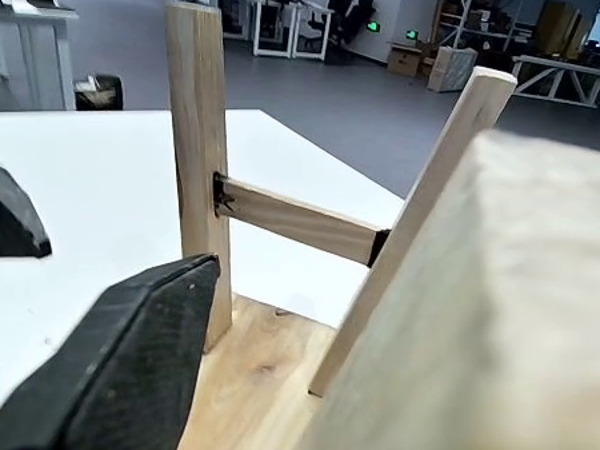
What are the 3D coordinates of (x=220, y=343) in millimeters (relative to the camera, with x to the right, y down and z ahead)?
(-62, 93, 316)

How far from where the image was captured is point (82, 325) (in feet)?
0.22

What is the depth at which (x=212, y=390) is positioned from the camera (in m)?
0.28

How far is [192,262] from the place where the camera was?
0.300 feet

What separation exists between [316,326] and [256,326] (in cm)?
5.2

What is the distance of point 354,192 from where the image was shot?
609 millimetres

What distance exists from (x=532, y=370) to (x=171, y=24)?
0.647ft

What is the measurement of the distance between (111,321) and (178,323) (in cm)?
1.4

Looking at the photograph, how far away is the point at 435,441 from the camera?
0.07 meters

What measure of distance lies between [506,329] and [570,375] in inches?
0.52

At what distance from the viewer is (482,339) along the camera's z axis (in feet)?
0.25

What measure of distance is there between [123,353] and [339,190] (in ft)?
1.85

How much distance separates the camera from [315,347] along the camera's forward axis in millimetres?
325

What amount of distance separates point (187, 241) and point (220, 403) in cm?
11.3

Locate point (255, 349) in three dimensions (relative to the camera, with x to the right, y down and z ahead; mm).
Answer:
(-35, 98, 316)

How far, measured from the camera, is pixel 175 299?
7.7 cm

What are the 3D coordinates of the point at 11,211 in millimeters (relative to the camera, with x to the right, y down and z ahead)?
(-93, -4, 134)

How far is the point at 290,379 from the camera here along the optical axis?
0.29 metres
